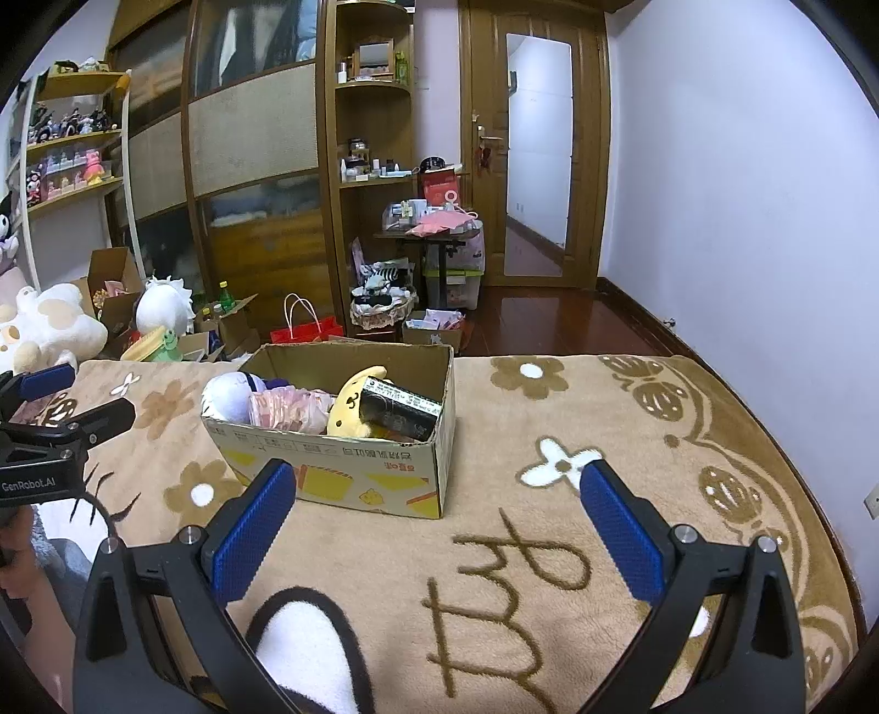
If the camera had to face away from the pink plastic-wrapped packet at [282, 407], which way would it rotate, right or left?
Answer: right
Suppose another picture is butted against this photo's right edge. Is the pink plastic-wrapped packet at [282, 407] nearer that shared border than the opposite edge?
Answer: no
